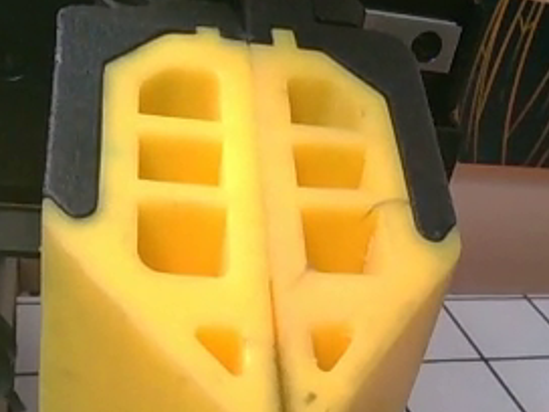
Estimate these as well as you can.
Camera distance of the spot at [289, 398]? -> 80mm.
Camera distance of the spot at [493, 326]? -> 752mm.
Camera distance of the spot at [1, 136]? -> 139mm.
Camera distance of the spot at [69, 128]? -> 96mm.
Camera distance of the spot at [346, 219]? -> 98mm.
